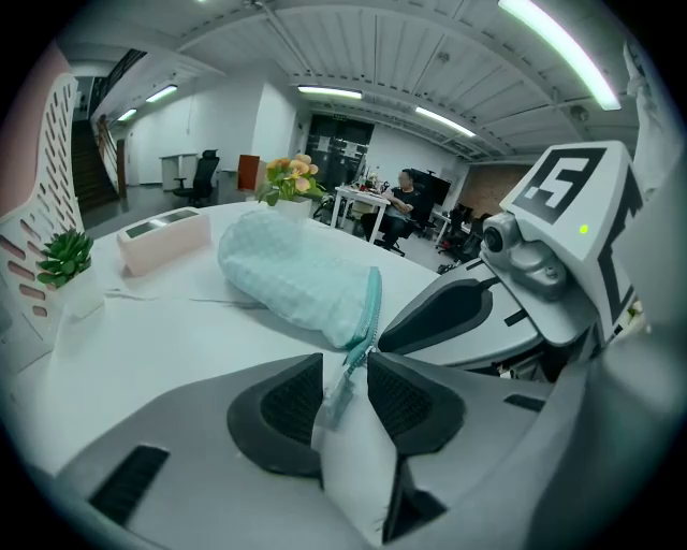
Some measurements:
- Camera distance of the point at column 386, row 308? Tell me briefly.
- Approximately 0.6 ft.
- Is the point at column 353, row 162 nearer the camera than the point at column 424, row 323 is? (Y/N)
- N.
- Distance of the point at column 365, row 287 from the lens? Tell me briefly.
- The camera is 0.6 ft from the point at column 365, row 287.
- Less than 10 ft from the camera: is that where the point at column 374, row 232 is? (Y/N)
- Y.
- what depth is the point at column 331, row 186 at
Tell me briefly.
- I'd say 13.8 ft.
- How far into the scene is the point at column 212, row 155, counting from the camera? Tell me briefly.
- About 6.2 ft from the camera.
